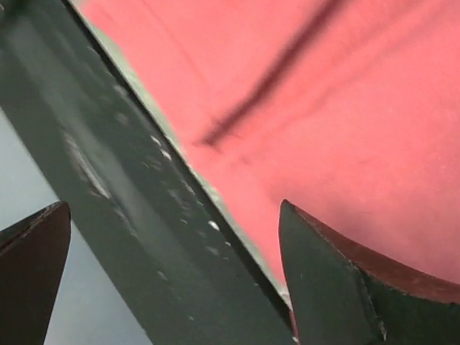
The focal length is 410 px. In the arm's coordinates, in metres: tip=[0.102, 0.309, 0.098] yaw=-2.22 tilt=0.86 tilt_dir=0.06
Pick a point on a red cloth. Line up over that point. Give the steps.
Red cloth: pixel (320, 59)
Going straight down, the gripper lands at: (270, 165)
Error right in the image ≈ 0.023 m
Error up in the image ≈ 0.054 m
Image right, in the arm's axes = (cos(yaw), sin(yaw)) = (cos(-2.22), sin(-2.22)) = (-0.605, -0.797)
Image up, in the arm's axes = (-sin(yaw), cos(yaw)) = (0.797, -0.605)
Move = error right × image right + error up × image up = 0.023 × (-0.605, -0.797) + 0.054 × (0.797, -0.605) = (0.029, -0.051) m
Target = tip + move = (0.102, 0.309) + (0.029, -0.051) = (0.131, 0.258) m
Distance to move = √(0.029² + (-0.051)²) = 0.059 m
Lined up before the move (within 0.02 m)? 0.059 ≥ 0.02, so no
